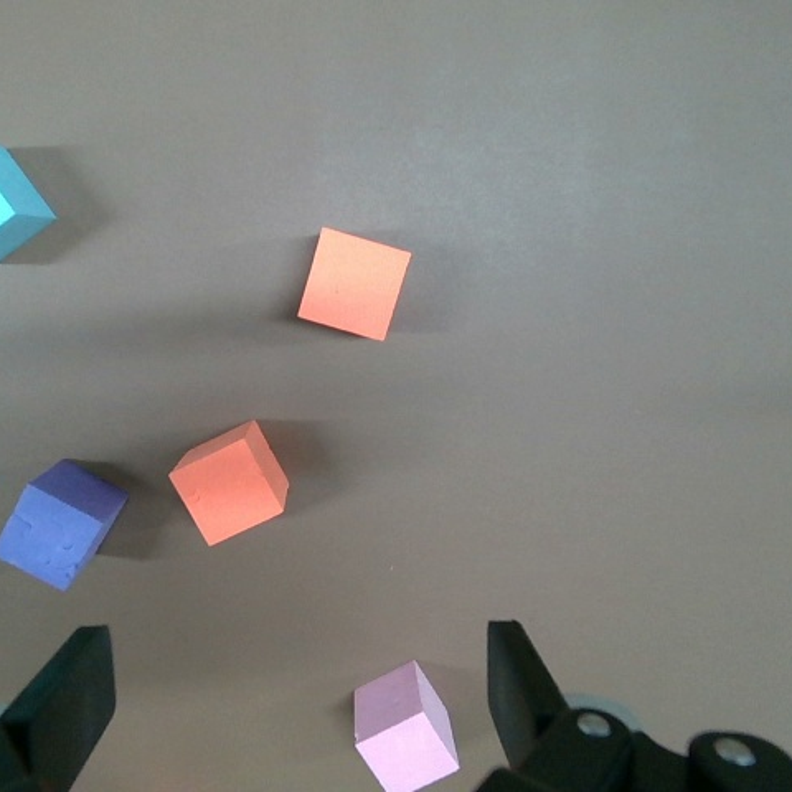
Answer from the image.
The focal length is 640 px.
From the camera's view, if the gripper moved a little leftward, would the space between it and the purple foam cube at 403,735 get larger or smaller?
larger
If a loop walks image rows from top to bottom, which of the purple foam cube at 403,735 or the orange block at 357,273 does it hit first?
the orange block
